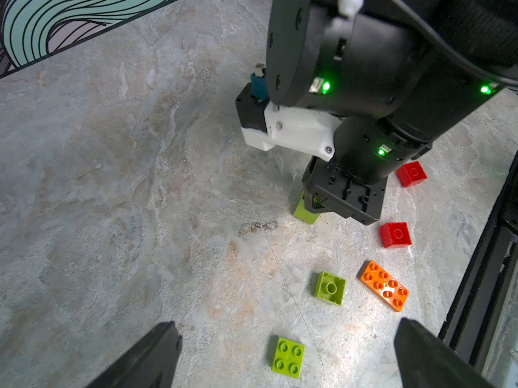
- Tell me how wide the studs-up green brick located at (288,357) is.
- about 0.033m
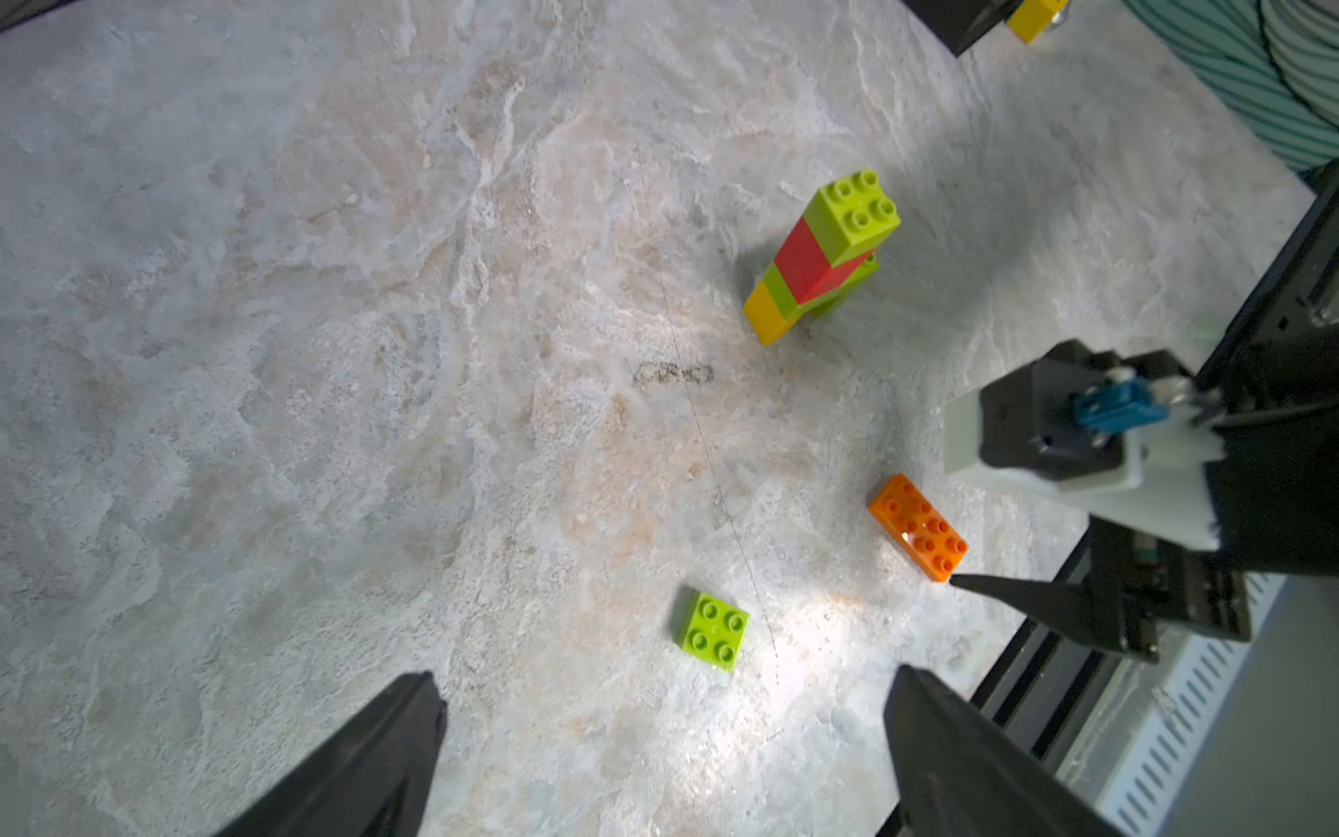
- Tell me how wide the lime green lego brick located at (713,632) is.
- about 0.033m
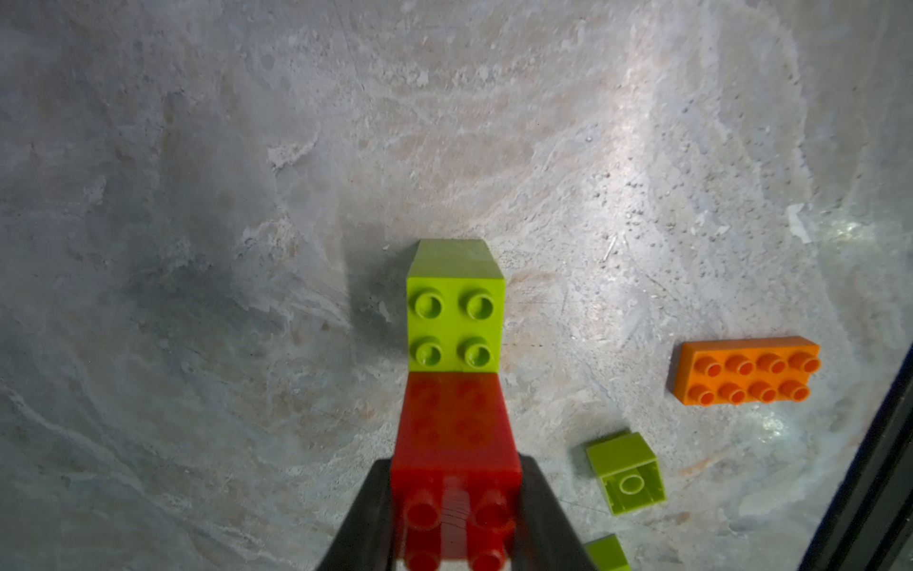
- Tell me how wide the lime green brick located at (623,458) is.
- about 0.032m
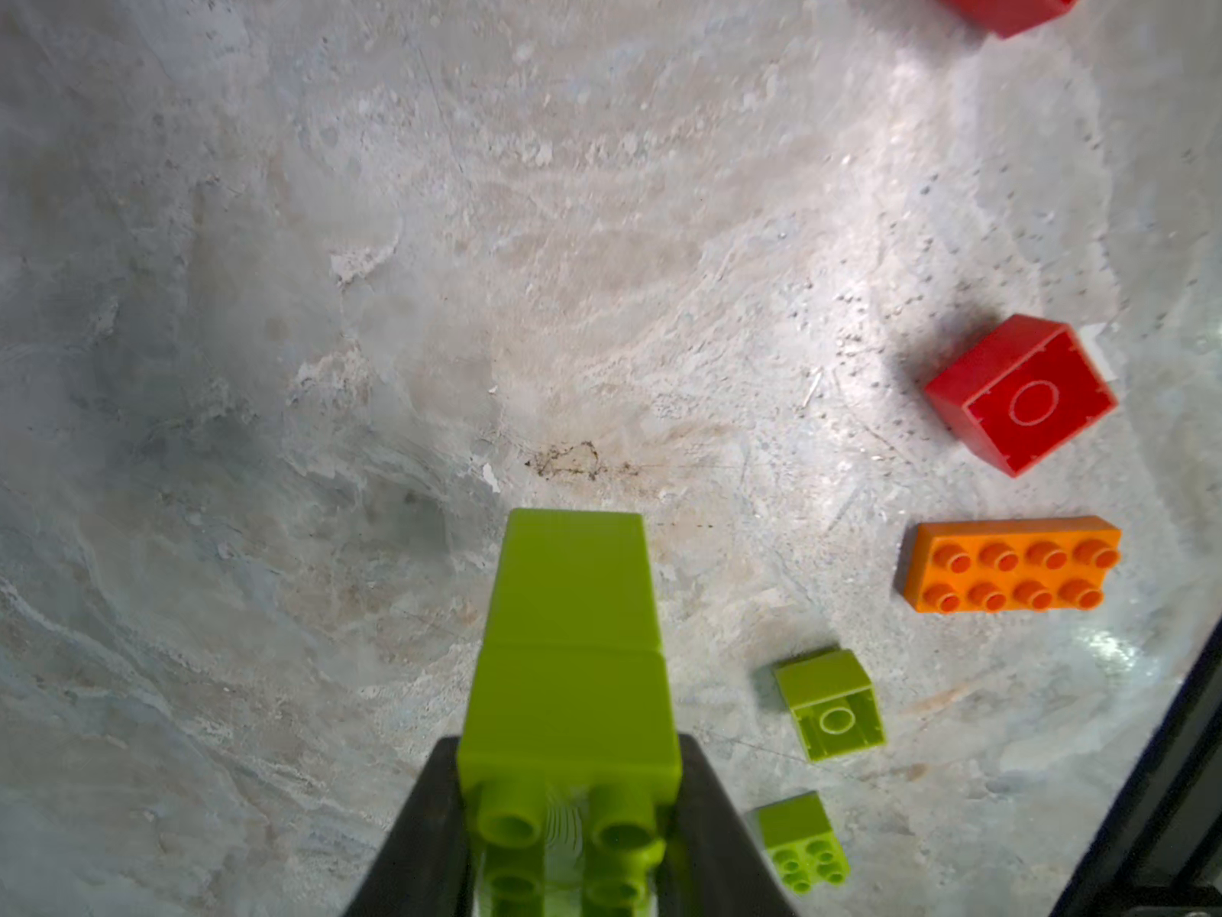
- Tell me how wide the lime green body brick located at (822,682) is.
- about 0.032m
